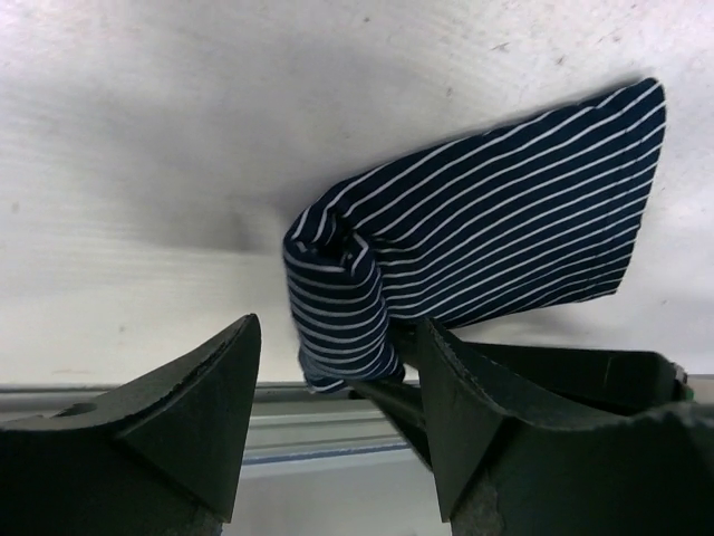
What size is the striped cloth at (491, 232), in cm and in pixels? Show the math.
Physical size: about 16.0 cm
Opposite edges: (291, 305), (653, 173)
Size in pixels = sqrt((653 - 291)^2 + (305 - 173)^2) = 385 px
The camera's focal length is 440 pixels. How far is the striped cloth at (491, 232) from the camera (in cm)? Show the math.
Distance from the camera = focal length * physical size / size in pixels = 440 * 16.0 / 385 = 18.3 cm
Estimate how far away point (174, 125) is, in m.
0.13
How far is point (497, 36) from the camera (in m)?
0.13
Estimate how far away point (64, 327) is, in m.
0.17
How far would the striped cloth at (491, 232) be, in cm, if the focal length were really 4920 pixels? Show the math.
Distance from the camera = focal length * physical size / size in pixels = 4920 * 16.0 / 385 = 204.5 cm
